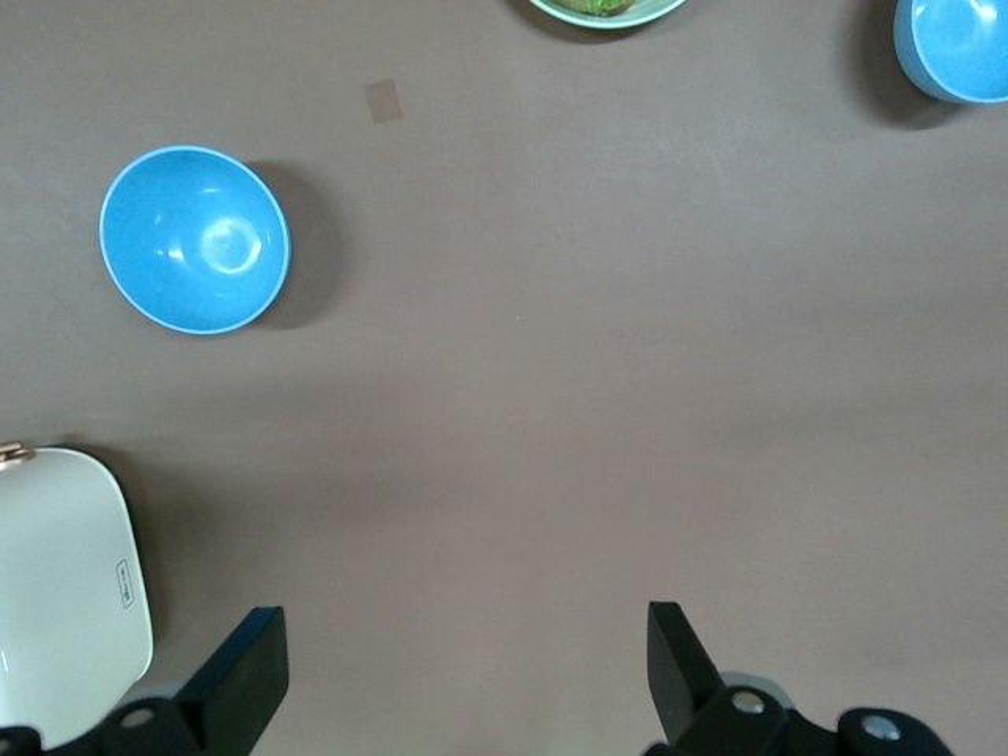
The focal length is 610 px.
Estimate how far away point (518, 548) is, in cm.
56.4
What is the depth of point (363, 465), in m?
0.541
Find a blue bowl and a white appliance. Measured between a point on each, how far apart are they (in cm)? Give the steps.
Blue bowl: pixel (194, 235), depth: about 47.9 cm
White appliance: pixel (74, 613), depth: about 44.9 cm
Gap in the image plane: about 29.7 cm
Depth gap = 47.9 - 44.9 = 3.0 cm
Total distance = sqrt(gap in the image plane^2 + depth gap^2) = sqrt(29.7^2 + 3.0^2) = 29.9 cm
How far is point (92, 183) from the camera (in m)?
0.482
